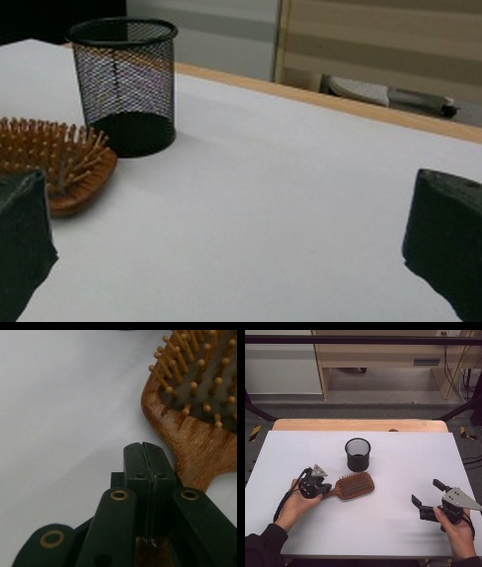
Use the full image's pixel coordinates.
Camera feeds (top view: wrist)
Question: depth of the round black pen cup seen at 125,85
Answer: about 30.5 cm

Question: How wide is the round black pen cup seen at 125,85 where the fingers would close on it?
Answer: about 7.7 cm

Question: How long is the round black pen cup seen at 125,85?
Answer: about 12.9 cm

